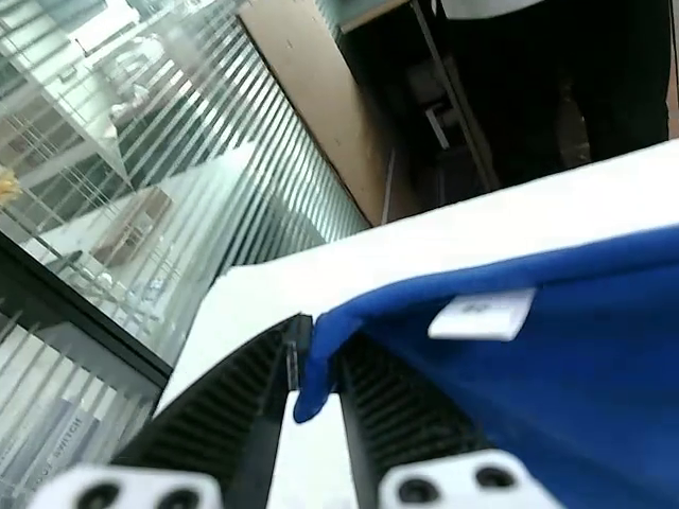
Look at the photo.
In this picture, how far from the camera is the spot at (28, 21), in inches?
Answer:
28.9in
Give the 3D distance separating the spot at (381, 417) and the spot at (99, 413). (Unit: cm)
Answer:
66.1cm
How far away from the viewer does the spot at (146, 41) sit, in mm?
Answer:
983mm
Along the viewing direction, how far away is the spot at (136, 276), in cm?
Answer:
77.5cm
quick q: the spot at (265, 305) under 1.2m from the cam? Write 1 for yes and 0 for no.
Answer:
1
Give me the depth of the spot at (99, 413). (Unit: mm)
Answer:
639mm
